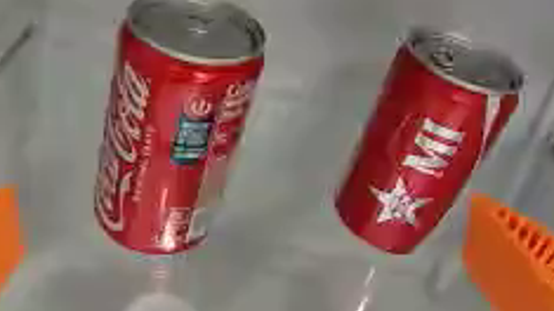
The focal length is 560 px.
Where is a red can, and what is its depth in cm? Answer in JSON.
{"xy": [449, 97], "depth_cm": 23.8}
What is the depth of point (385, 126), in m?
0.261
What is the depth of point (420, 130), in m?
0.248
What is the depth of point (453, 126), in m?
0.241
